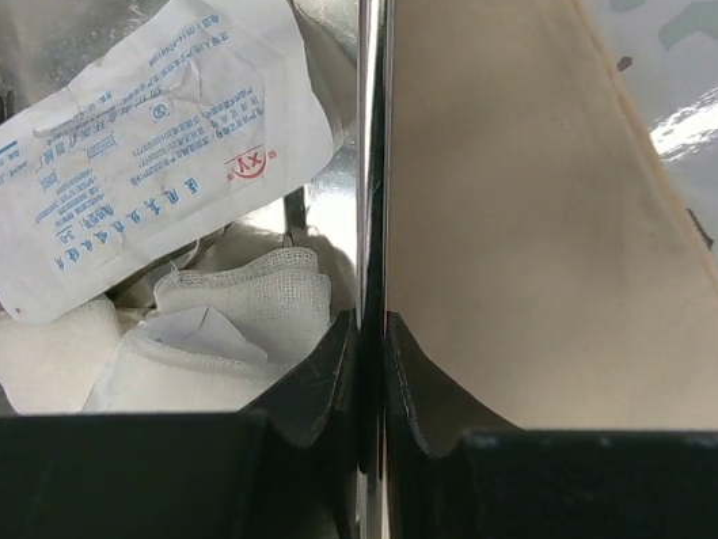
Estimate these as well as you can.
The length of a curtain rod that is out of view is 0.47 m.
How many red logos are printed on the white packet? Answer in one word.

One

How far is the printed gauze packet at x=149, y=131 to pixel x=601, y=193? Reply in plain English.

That's roughly 12 cm.

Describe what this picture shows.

A dark gripper hovers over the edge of a shiny metal tray holding white gauze and a white packet with blue printing, next to a tan surface.

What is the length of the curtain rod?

The curtain rod is 0.47 m long.

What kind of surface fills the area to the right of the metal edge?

It is a plain tan or beige surface that looks like cloth.

